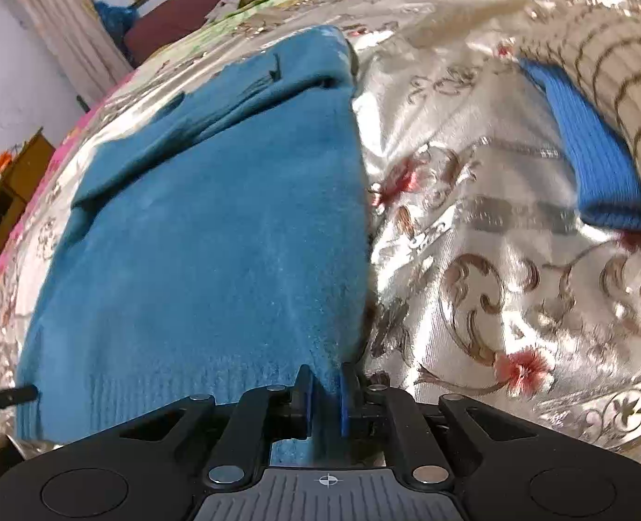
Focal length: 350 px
Locate any sweater and estimate the distance from the camera (centimetres). [215, 226], 25.2 centimeters
